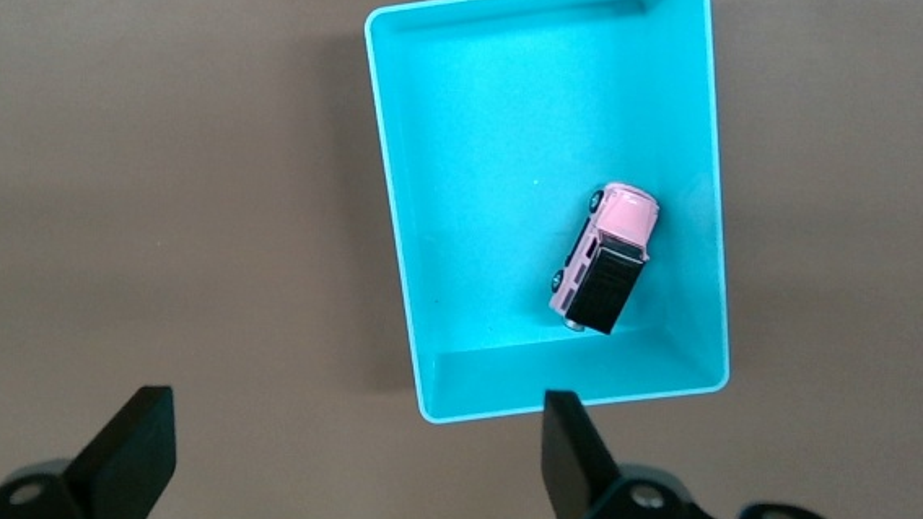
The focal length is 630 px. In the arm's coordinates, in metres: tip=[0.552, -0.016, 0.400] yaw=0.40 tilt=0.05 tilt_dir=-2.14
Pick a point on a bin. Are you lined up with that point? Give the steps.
Bin: pixel (399, 209)
Going straight down, the gripper lands at: (405, 183)
Gap right in the image ≈ -0.004 m
Gap up in the image ≈ -0.011 m
Image right, in the arm's axes = (cos(yaw), sin(yaw)) = (cos(0.40), sin(0.40)) = (0.921, 0.389)
Image up, in the arm's axes = (-sin(yaw), cos(yaw)) = (-0.389, 0.921)
Move = gap right × image right + gap up × image up = -0.004 × (0.921, 0.389) + (-0.011) × (-0.389, 0.921) = (0.001, -0.012) m
New position = tip + move = (0.552, -0.016) + (0.001, -0.012) = (0.553, -0.028) m
Distance to move = √(0.001² + (-0.012)²) = 0.012 m
Lined up (within 0.02 m)? 0.012 < 0.02, so yes
